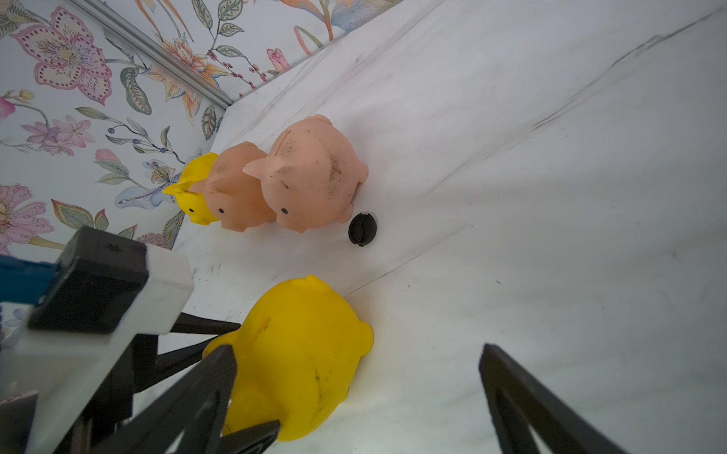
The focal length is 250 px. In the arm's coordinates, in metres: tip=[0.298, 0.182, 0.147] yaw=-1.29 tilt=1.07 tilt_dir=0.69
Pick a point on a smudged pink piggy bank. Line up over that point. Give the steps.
Smudged pink piggy bank: pixel (311, 171)
Going straight down, the gripper lands at: (461, 362)
Error right in the image ≈ -0.090 m
Error up in the image ≈ 0.153 m
Image right, in the arm's axes = (cos(yaw), sin(yaw)) = (cos(-1.29), sin(-1.29)) = (0.277, -0.961)
Image up, in the arm's axes = (-sin(yaw), cos(yaw)) = (0.961, 0.277)
Move = error right · image right + error up · image up = -0.090 · (0.277, -0.961) + 0.153 · (0.961, 0.277) = (0.122, 0.129) m
New position = tip + move = (0.298, 0.182) + (0.122, 0.129) = (0.420, 0.311) m
Distance to move = √(0.122² + 0.129²) = 0.178 m
Already lined up (within 0.02 m)? 0.178 ≥ 0.02, so no
